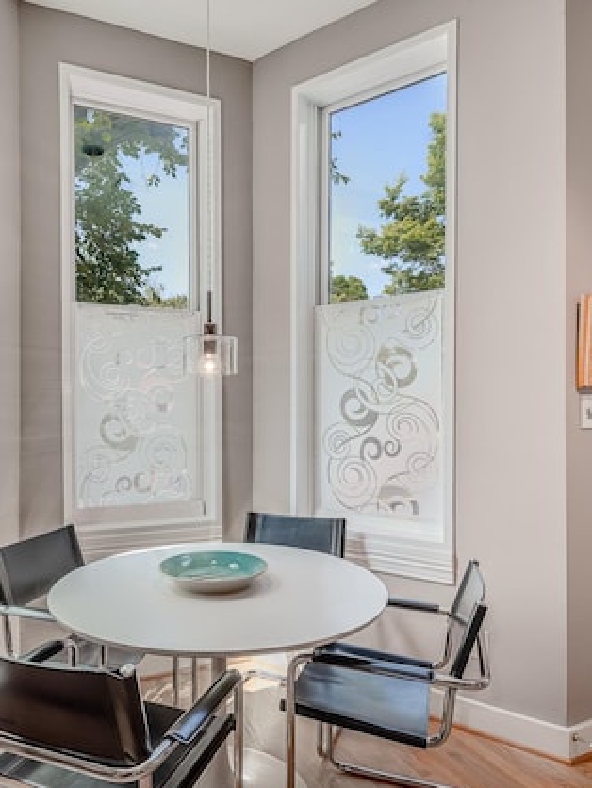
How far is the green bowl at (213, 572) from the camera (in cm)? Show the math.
Edges: (159, 569), (266, 569)
Real size ~ 34.4 cm
Size in pixels = 266 - 159 = 107 px
Focal length ~ 580 px
Depth = focal length * real size / size in pixels = 580 * 34.4 / 107 = 186.5 cm
